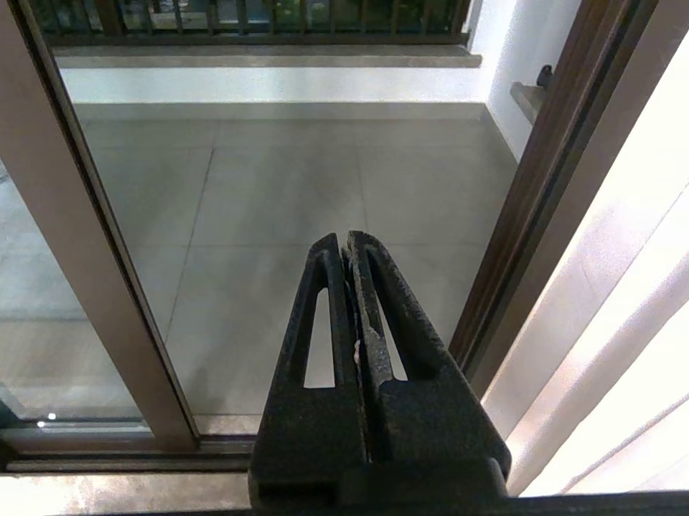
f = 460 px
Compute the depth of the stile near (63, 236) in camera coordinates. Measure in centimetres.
54.8 cm

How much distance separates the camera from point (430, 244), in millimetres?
1500 mm

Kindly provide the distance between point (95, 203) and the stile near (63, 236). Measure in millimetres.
66 mm

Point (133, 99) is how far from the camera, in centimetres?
192.8 cm

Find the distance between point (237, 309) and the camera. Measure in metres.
1.287 m

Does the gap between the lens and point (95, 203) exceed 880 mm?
no

